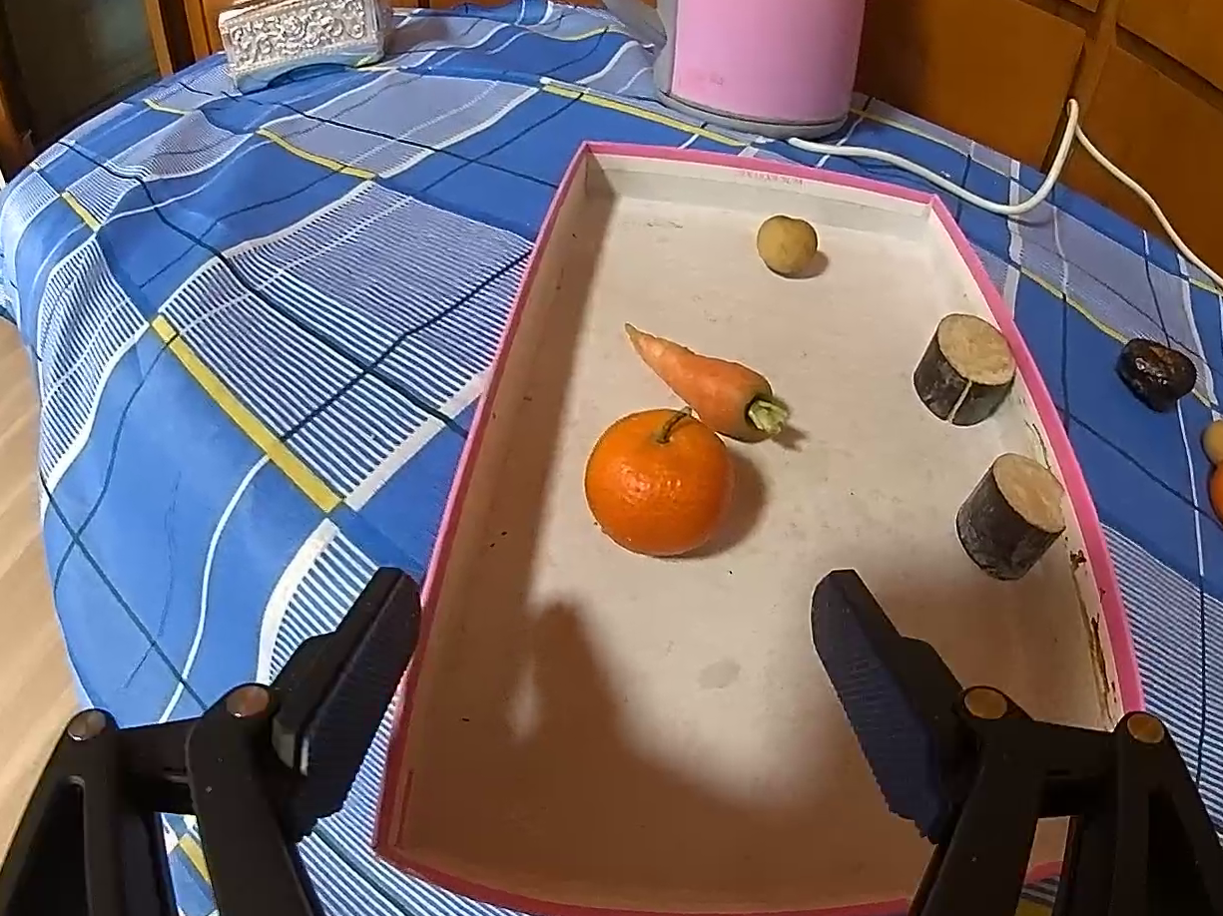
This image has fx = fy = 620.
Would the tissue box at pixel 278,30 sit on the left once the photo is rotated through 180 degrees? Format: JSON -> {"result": "no"}
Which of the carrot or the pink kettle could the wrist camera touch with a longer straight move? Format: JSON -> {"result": "the pink kettle"}
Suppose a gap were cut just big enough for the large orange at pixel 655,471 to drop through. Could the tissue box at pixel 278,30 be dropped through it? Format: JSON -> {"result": "no"}
